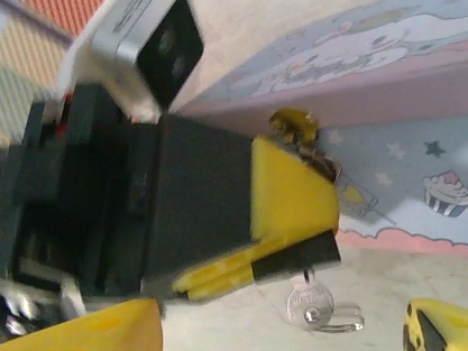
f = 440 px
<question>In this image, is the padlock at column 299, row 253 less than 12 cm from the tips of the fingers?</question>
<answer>yep</answer>
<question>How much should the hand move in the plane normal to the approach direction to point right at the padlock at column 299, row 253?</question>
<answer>0.7 cm to the right, 3.0 cm down</answer>
